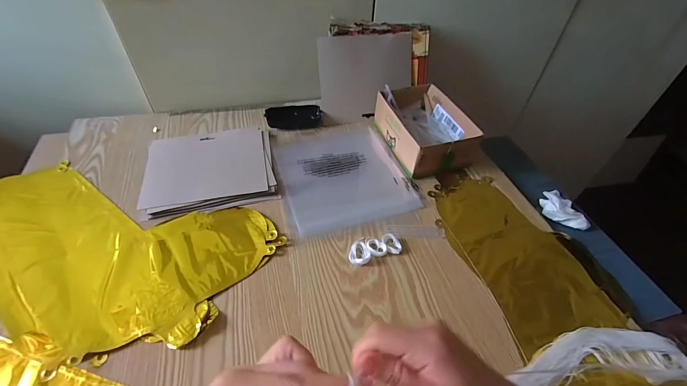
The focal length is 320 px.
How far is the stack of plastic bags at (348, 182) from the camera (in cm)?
57.7
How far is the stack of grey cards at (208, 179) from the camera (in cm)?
54.2
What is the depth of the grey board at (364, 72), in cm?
65.4
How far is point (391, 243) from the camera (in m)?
0.452
